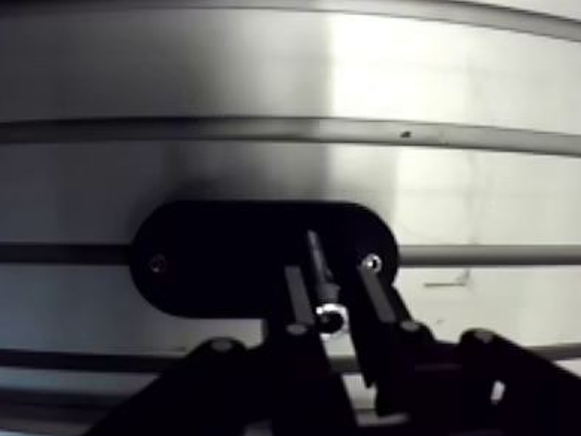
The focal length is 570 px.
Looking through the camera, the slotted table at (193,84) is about 0.205 meters away.
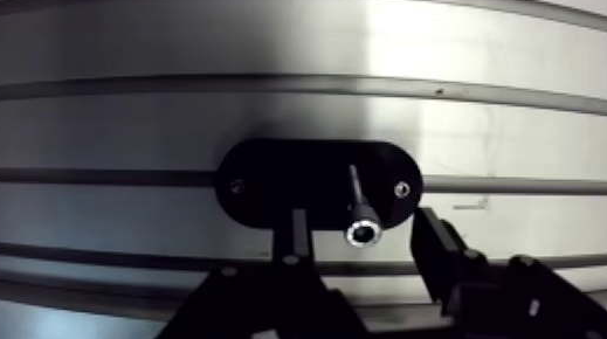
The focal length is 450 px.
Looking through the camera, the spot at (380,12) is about 0.209 meters away.
